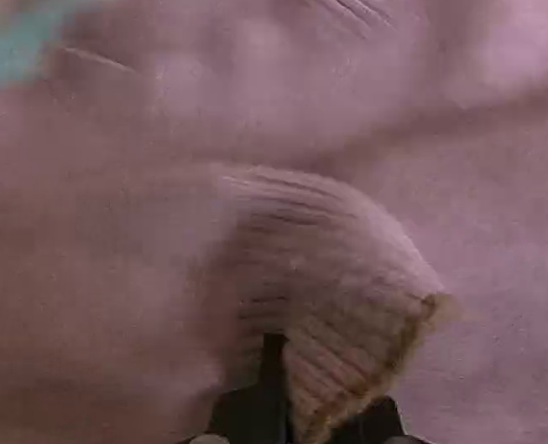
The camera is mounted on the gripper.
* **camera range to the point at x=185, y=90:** 19 cm
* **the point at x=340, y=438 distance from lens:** 9 cm
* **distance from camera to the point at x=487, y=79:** 13 cm
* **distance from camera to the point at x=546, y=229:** 11 cm
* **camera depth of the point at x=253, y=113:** 17 cm
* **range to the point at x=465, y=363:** 11 cm
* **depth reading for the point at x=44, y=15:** 31 cm
